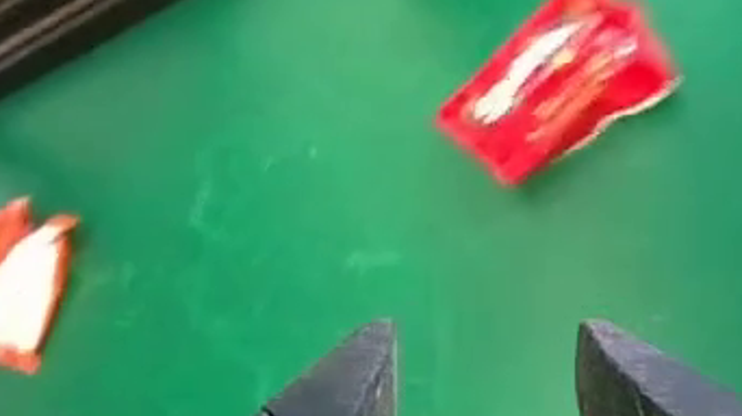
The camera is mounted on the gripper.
The distance from the fingertips to the red candy at (560, 72) is 17.1 centimetres.
